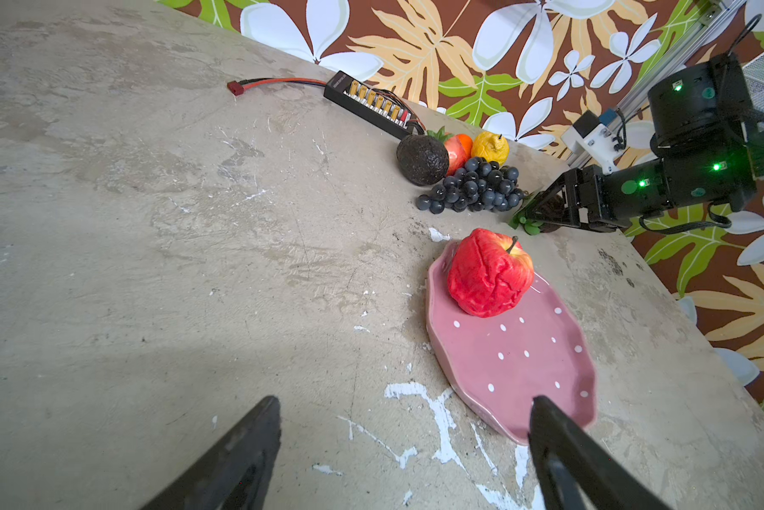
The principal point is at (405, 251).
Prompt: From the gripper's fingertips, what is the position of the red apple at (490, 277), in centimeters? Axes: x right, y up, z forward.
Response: (7.1, 3.1, 14.1)

